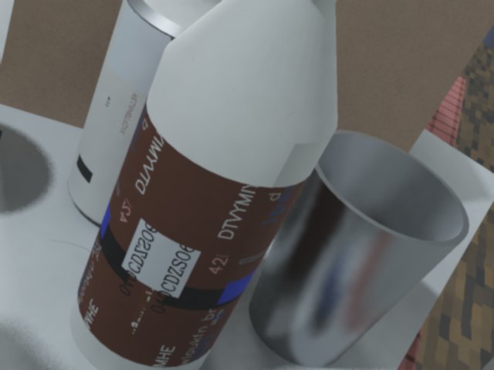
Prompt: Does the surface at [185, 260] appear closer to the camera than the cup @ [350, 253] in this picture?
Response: yes

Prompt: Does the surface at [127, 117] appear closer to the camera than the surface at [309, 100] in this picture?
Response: no

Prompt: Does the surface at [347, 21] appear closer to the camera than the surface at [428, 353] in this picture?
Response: yes

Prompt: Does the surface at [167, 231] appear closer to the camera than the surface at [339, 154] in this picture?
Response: yes

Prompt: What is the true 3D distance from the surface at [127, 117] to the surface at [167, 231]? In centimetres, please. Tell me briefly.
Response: Just about 9.3 cm.

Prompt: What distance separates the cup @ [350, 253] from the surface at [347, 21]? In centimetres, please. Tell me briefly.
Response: Straight line: 16.1 cm.

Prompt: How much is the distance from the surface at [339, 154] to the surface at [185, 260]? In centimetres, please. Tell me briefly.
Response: Roughly 11.8 cm.

